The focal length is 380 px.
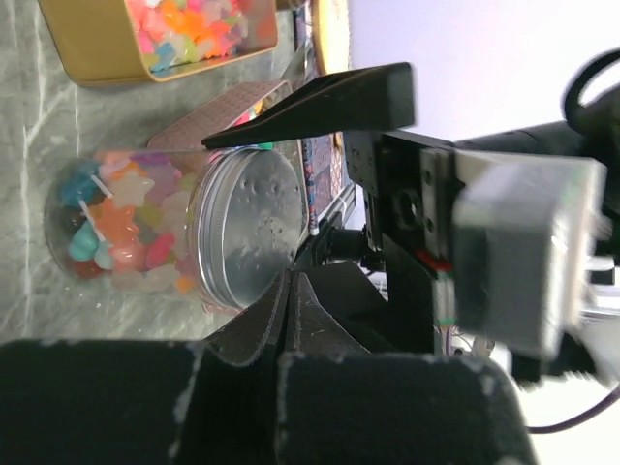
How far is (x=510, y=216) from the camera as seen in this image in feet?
0.286

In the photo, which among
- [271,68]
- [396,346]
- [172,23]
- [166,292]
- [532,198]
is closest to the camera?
[532,198]

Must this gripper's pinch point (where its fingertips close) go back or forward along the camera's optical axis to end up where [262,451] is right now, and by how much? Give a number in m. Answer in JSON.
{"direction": "back", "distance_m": 0.075}

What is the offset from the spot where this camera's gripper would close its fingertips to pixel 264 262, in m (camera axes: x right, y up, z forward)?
(-0.017, 0.003, 0.052)

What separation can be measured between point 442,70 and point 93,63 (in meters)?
0.800

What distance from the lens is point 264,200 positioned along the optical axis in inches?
7.66

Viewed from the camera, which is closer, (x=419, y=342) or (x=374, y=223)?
(x=419, y=342)

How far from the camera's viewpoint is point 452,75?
0.824 metres

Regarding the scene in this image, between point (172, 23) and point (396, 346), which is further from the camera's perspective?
point (172, 23)

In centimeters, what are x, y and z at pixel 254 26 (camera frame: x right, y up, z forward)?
(-4.8, 18.5, 33.5)

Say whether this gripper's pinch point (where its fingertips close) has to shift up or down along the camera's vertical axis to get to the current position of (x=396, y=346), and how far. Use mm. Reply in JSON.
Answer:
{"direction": "down", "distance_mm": 33}

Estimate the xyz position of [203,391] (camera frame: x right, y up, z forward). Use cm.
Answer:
(-1.1, -1.6, 3.9)

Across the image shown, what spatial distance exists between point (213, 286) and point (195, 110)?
7.44 inches

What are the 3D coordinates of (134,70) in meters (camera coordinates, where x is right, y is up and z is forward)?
(-0.087, 0.082, 0.188)

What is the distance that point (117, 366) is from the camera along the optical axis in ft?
0.107

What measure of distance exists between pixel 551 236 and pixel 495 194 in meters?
0.018

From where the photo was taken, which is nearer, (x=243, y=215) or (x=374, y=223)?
(x=243, y=215)

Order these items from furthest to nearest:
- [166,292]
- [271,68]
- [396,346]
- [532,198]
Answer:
[271,68], [166,292], [396,346], [532,198]

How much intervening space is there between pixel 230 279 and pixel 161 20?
0.193 m

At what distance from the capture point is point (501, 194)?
0.308 feet

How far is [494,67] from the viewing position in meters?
0.795

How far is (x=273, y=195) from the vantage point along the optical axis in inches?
7.91

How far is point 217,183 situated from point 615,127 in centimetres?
16.2

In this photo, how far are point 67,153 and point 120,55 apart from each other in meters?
0.061

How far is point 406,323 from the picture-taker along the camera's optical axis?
0.186 metres

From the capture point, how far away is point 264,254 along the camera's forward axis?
20.1 cm

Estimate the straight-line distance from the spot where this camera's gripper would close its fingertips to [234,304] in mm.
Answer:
48
